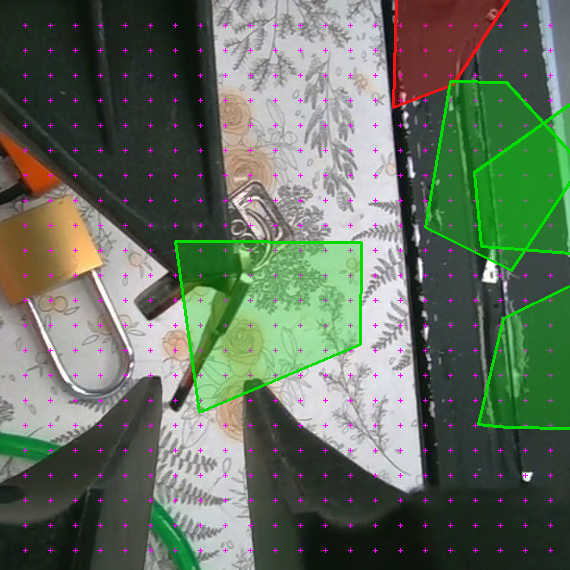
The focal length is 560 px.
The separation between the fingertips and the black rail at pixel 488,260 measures 0.308 m.
